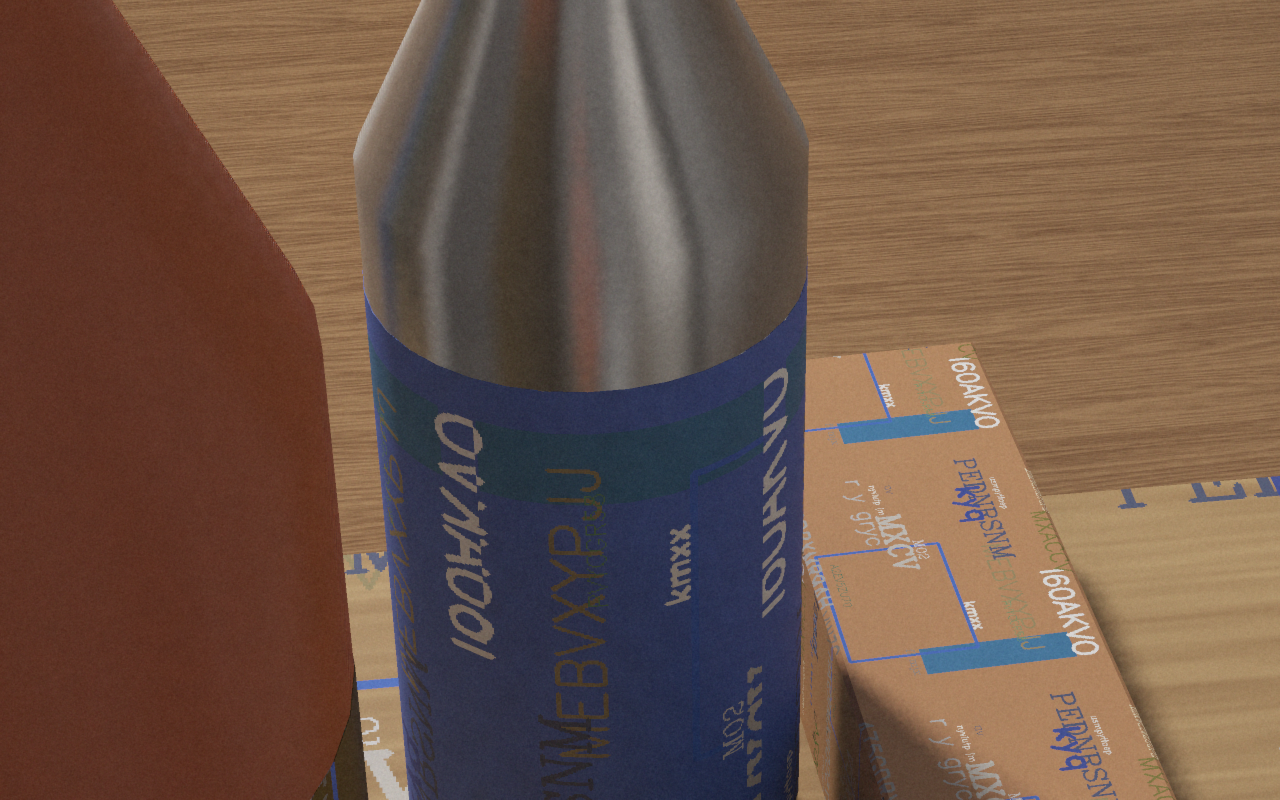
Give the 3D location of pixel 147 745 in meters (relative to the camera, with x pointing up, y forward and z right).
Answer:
(-0.028, 0.234, -0.039)

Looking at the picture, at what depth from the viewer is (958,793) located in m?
0.421

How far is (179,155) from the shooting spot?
23.5 cm

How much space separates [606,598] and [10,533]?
0.600 feet

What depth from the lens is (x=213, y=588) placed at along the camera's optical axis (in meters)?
0.233

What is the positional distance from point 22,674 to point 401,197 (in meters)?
0.159

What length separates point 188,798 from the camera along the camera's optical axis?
0.240m

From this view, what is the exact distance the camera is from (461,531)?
0.396 meters

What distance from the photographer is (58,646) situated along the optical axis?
0.732ft

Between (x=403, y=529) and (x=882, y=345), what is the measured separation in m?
1.443

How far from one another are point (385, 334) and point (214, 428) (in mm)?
159

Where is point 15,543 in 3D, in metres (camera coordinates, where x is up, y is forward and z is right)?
(-0.011, 0.220, -0.047)

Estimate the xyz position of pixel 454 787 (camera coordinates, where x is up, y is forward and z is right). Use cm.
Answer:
(-5.7, 42.8, -2.7)

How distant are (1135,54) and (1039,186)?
0.203 m

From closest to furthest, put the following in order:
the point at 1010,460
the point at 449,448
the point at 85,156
the point at 85,156
the point at 449,448
the point at 1010,460

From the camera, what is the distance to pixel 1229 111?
206.6cm

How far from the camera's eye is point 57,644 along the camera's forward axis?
0.732 feet

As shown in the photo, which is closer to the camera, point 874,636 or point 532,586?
point 532,586

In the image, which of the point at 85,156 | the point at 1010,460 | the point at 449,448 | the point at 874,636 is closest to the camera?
the point at 85,156

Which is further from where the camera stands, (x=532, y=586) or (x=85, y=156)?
(x=532, y=586)

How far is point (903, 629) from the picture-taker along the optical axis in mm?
450

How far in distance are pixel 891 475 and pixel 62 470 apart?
0.903ft

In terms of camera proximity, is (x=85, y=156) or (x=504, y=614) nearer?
(x=85, y=156)
